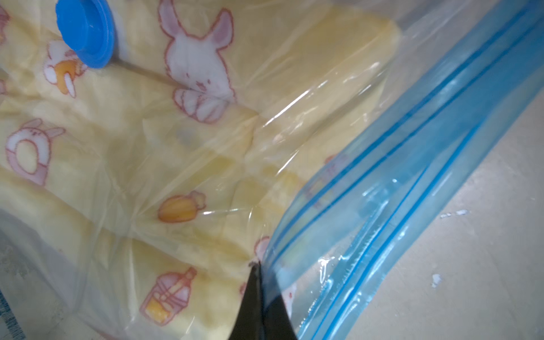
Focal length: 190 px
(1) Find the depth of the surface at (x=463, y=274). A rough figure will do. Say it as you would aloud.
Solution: Fourteen centimetres
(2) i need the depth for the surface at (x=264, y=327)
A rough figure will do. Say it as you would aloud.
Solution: Six centimetres
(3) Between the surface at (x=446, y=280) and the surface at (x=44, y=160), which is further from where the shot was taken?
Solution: The surface at (x=44, y=160)
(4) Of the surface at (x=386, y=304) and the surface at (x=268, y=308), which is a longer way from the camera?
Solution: The surface at (x=386, y=304)
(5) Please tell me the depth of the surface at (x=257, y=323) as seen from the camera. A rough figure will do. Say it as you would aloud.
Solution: Six centimetres
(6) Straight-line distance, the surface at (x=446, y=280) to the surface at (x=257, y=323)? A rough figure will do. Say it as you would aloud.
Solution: Sixteen centimetres
